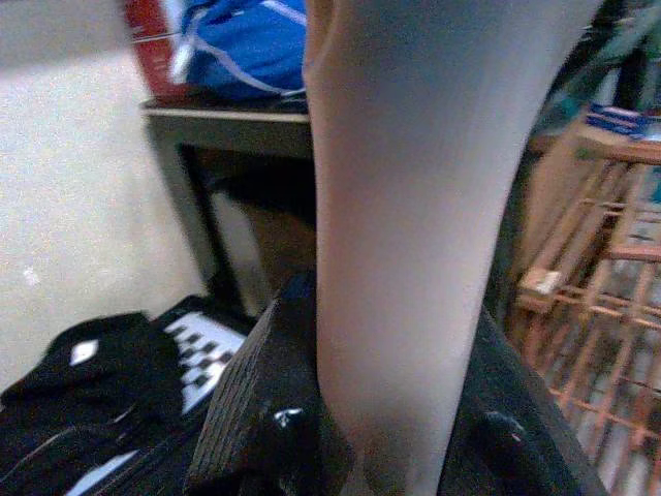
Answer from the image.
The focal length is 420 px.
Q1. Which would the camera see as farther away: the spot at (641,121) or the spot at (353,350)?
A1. the spot at (641,121)

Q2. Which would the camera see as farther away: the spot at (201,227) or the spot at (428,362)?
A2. the spot at (201,227)

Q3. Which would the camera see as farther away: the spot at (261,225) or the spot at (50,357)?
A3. the spot at (261,225)

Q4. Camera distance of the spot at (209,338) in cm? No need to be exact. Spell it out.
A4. eighty-nine centimetres

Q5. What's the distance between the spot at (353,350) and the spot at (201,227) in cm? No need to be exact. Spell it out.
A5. ninety-five centimetres

